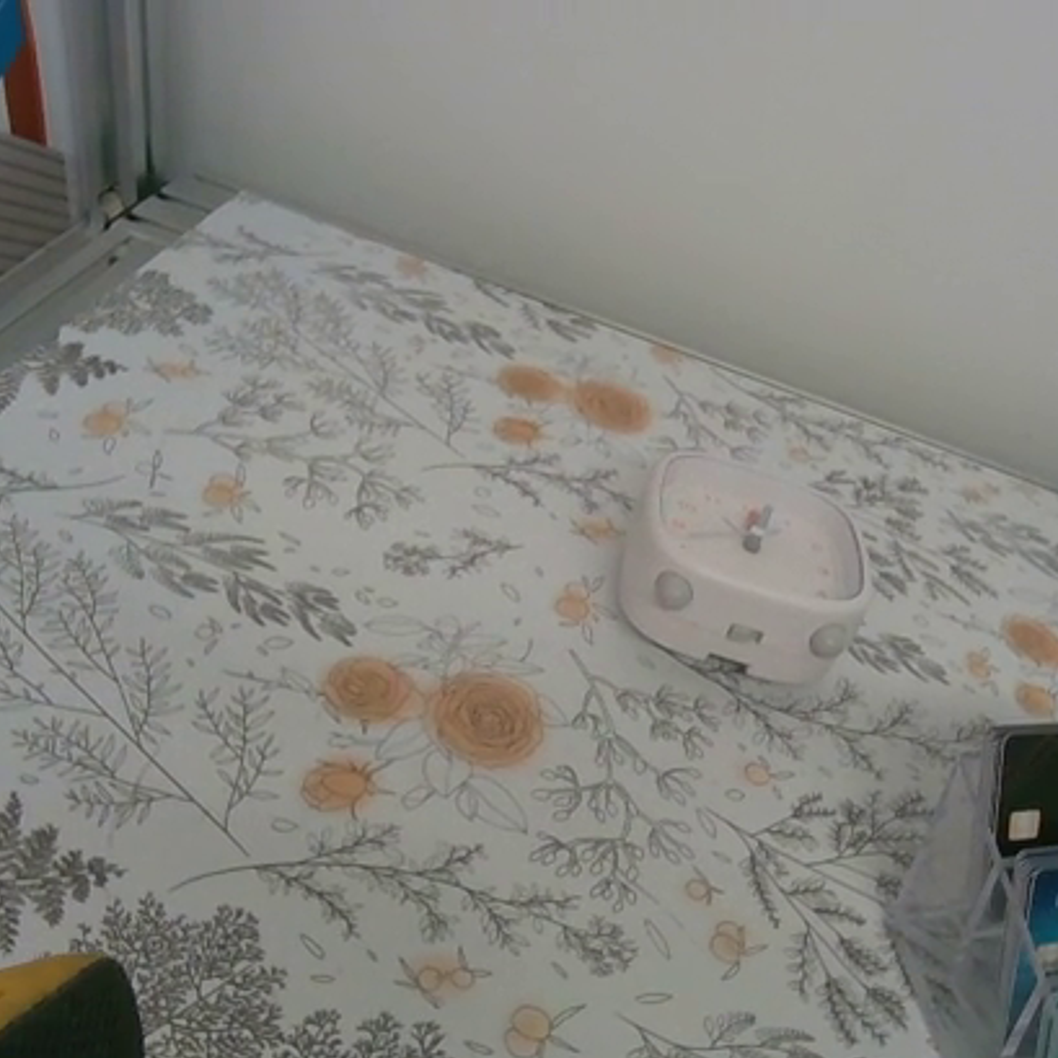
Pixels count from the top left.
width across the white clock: 8.8 cm
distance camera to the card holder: 30.4 cm
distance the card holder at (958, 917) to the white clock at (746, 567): 14.2 cm
